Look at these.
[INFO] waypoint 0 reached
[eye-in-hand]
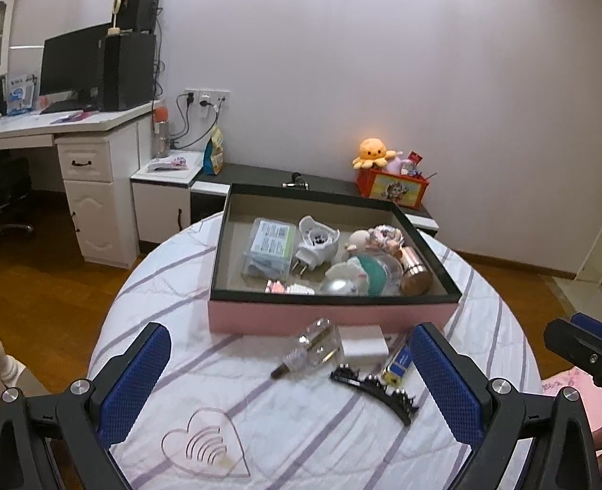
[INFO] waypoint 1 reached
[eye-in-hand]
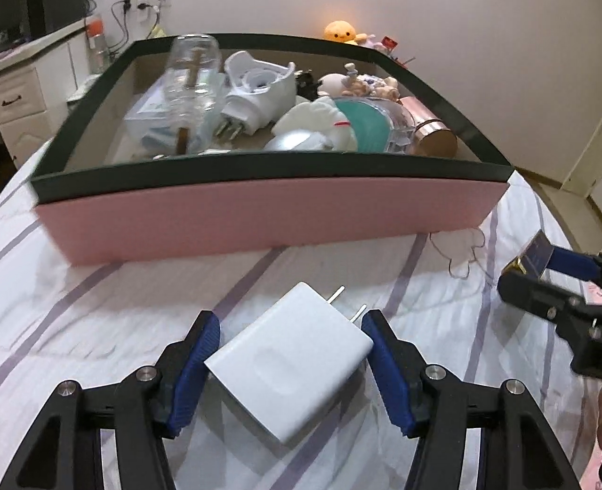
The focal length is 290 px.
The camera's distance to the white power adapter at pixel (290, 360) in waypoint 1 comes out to 9.1 cm.
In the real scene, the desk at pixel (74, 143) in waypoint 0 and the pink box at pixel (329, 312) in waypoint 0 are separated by 118.4 cm, point to point.
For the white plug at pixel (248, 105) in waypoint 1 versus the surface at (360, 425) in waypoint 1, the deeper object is the white plug at pixel (248, 105) in waypoint 1.
